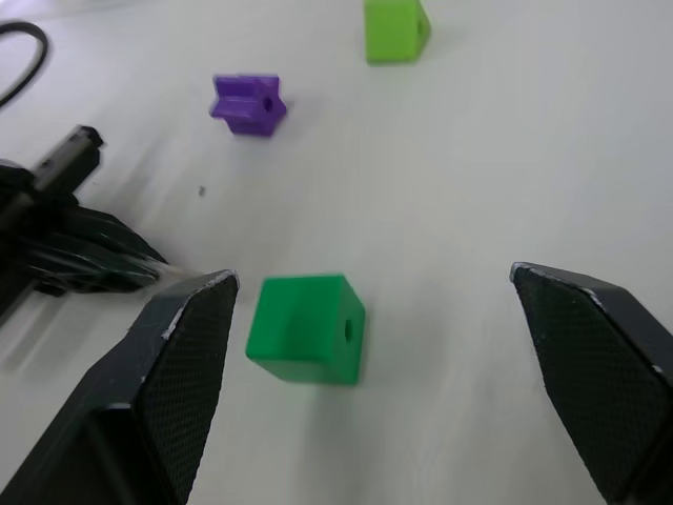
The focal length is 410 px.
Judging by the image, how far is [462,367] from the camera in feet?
0.446

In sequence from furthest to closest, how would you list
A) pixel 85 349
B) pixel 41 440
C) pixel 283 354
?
pixel 85 349 > pixel 283 354 > pixel 41 440

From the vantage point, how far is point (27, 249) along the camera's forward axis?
179mm

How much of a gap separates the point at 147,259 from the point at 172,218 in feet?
0.185

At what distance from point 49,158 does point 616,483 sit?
246mm

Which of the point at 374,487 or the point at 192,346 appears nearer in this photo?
the point at 192,346

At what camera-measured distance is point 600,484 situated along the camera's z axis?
0.071 m

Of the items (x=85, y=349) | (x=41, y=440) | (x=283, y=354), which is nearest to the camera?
(x=41, y=440)

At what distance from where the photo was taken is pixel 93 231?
18.3cm

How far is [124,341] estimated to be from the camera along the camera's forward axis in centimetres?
6.6

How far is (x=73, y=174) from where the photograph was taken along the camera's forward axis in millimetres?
205

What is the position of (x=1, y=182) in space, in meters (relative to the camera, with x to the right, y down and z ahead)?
(-0.146, -0.029, 0.177)

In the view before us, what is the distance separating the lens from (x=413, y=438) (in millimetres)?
131

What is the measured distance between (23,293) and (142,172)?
106mm

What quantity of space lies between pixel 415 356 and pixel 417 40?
180mm

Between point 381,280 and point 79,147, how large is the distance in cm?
17.1

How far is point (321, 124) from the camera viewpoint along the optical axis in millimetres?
246

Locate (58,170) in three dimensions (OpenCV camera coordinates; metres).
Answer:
(-0.135, -0.038, 0.197)

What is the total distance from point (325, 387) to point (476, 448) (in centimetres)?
5.5

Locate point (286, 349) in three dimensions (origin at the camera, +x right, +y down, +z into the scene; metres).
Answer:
(-0.015, 0.030, 0.124)

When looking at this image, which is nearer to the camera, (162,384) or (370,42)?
(162,384)

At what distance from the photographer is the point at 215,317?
86 millimetres

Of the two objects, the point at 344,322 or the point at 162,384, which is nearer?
the point at 162,384
